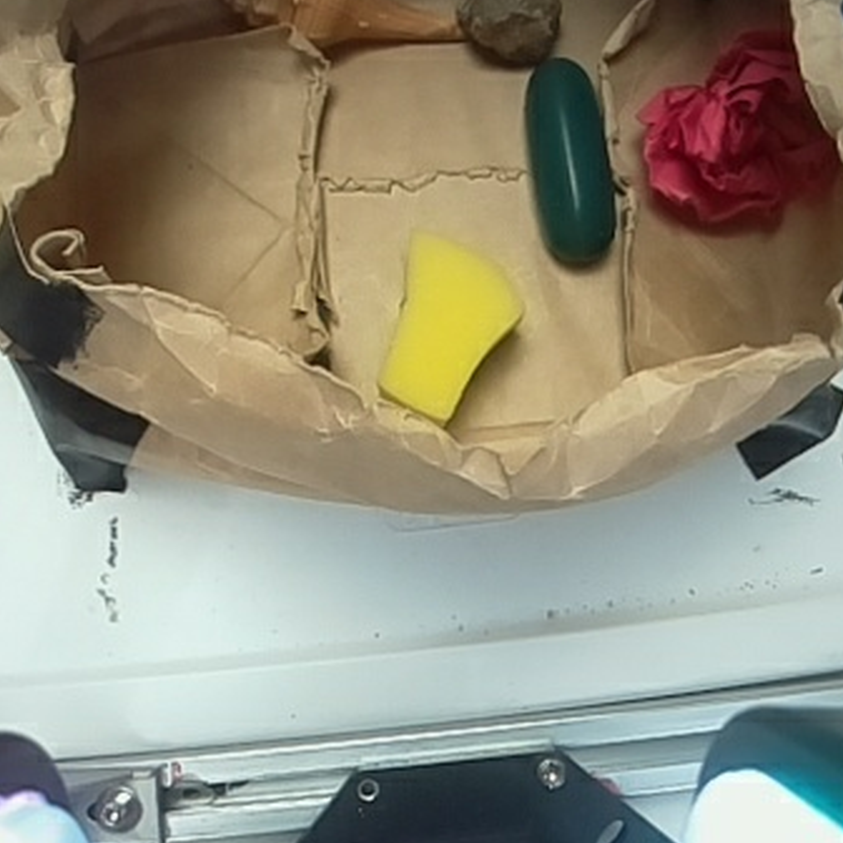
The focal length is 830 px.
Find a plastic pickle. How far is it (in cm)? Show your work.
Pixel: (568, 159)
Edge pixels: (552, 58), (586, 266)
Span in pixels = √((586 - 552)² + (266 - 58)²) = 211 px
Actual span ≈ 7.5 cm
Distance = focal length · actual span / span in pixels = 830 · 7.5 / 211 = 29.5 cm
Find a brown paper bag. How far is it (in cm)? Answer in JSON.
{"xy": [224, 392], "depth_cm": 16.6}
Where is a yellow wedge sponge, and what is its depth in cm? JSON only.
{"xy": [447, 327], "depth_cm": 26.3}
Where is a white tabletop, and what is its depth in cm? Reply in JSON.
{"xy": [475, 608], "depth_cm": 28.3}
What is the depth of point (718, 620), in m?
0.280
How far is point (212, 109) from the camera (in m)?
0.299
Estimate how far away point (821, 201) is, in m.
0.270
